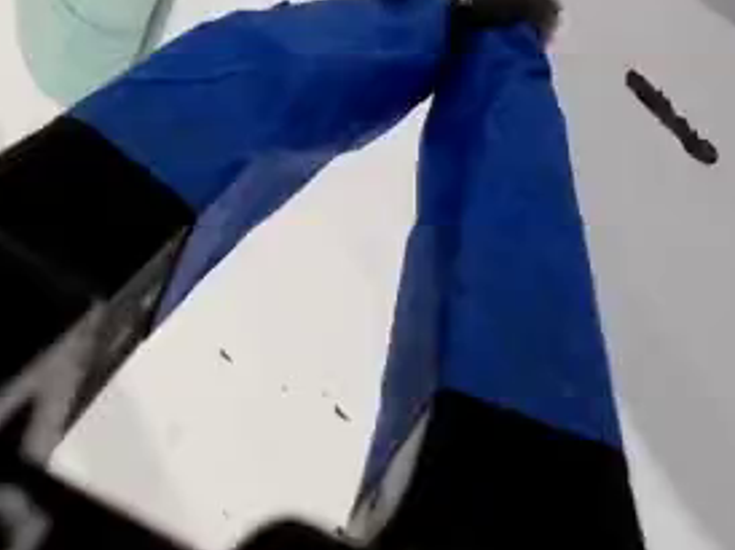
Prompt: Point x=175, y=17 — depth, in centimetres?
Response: about 36.5cm

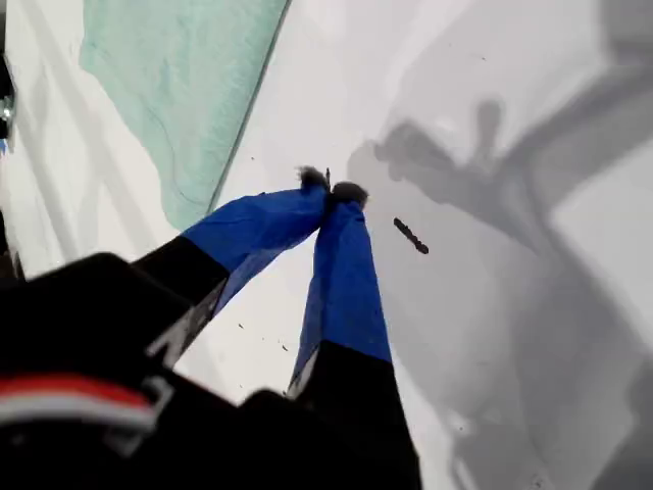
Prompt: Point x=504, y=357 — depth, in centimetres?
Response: about 21.7cm

